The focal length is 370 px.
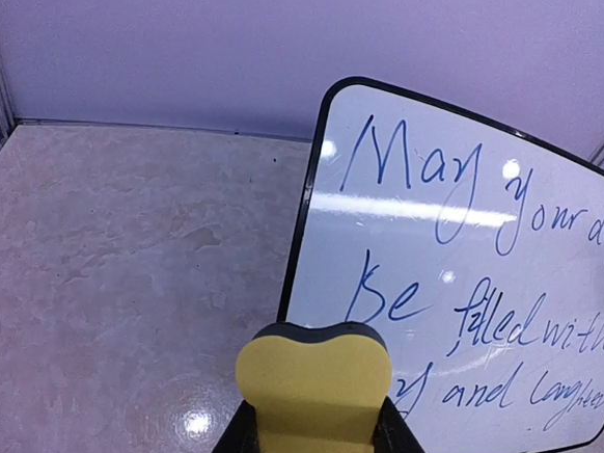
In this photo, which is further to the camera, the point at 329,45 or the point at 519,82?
the point at 519,82

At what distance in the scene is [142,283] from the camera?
0.35 m

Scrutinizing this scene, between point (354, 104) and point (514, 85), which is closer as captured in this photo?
point (354, 104)

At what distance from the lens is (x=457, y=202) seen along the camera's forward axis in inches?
9.39

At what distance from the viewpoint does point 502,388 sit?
10.36 inches

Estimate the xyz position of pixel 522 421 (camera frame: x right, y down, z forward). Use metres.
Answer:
(0.210, 0.186, 0.272)

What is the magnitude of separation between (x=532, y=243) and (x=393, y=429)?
239 millimetres

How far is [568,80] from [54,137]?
2.836 feet

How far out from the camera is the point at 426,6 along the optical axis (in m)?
0.42

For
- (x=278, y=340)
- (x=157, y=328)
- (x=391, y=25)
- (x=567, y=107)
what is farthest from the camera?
(x=567, y=107)

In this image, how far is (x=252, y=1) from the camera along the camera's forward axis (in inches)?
15.85

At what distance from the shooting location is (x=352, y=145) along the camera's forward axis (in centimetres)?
22.7

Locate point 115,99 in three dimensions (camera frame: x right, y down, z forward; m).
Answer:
(-0.280, -0.191, 0.481)

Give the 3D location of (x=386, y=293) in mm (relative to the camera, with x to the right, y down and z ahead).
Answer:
(57, 45, 241)

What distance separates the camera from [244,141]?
52.3 cm

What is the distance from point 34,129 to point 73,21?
17.7 cm

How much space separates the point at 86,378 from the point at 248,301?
18.0 cm

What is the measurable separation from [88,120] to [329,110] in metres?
0.46

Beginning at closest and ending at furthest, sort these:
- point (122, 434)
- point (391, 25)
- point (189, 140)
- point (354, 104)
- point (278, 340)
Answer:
1. point (278, 340)
2. point (354, 104)
3. point (122, 434)
4. point (391, 25)
5. point (189, 140)

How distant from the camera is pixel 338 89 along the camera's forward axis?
0.736 ft

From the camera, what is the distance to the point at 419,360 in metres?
0.25

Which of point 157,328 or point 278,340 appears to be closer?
point 278,340

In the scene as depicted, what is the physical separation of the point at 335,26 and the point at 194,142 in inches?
9.96
